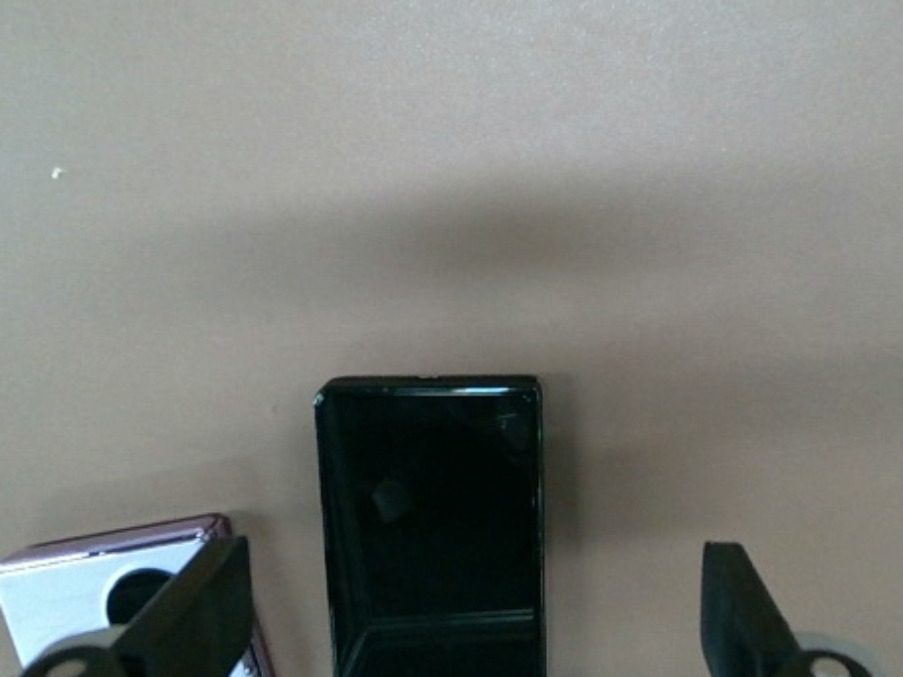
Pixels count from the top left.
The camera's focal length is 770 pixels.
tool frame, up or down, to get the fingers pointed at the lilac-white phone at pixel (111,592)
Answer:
It's down.
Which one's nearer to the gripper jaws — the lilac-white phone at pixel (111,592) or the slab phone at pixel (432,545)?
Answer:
The slab phone — that one's closer.
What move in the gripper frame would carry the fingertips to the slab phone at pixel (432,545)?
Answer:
Move 0.8 inches to the left, 1.3 inches down and 3.0 inches forward.
